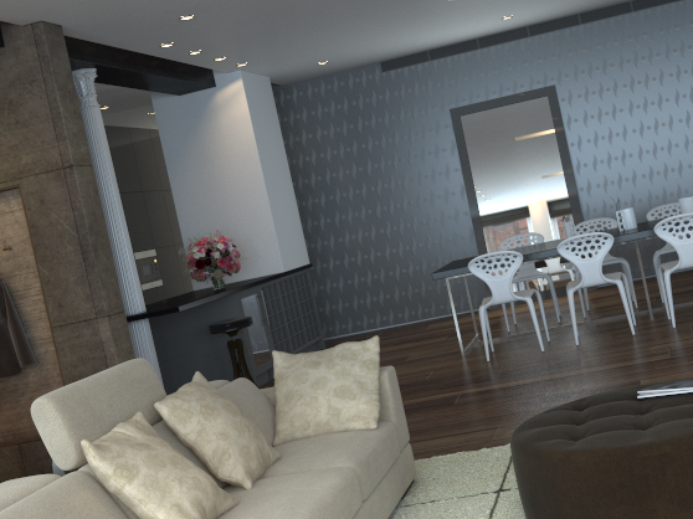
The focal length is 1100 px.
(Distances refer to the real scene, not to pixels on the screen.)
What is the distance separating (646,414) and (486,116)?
831 cm

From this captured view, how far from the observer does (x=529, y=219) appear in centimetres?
1209

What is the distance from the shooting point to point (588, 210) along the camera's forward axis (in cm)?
1205

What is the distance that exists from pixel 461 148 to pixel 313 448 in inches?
314

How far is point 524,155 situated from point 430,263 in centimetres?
163

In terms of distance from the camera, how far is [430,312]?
41.3ft

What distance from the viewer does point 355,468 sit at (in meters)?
4.32

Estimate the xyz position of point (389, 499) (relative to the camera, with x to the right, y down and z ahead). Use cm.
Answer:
(18, 102, 468)

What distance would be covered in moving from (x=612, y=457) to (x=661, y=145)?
8.68 metres

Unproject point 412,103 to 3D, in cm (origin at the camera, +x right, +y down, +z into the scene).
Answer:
(75, -177, 1243)

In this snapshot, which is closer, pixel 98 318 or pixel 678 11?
pixel 98 318

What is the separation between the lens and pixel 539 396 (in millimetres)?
6731

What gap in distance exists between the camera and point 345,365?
5047 mm

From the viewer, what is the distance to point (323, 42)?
1038cm

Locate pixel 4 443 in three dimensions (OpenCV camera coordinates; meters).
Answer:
(-2.32, 1.25, 7.64)

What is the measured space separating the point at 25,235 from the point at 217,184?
12.4ft

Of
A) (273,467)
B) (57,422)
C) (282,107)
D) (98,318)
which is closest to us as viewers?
(57,422)

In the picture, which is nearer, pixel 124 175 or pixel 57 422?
pixel 57 422

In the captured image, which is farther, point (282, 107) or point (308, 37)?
point (282, 107)

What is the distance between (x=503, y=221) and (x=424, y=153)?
1.20 metres

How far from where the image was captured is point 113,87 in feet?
34.4

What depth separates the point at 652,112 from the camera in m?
11.8

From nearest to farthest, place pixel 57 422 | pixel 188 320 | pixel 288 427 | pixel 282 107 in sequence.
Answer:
pixel 57 422 < pixel 288 427 < pixel 188 320 < pixel 282 107
